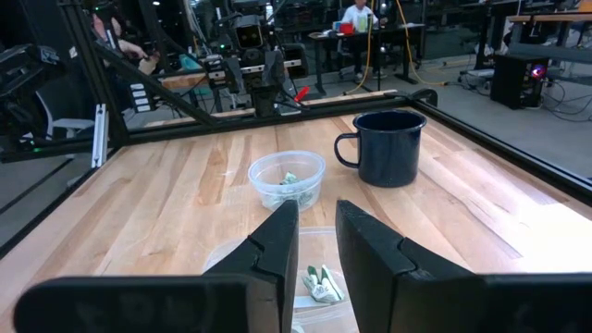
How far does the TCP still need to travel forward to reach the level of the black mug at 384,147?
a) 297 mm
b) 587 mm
a
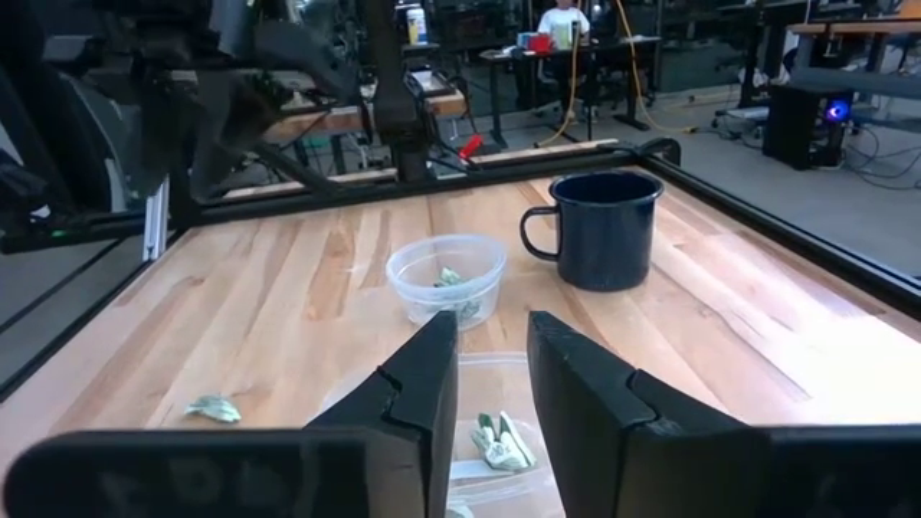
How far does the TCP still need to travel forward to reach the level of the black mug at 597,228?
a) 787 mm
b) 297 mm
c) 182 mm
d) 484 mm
b
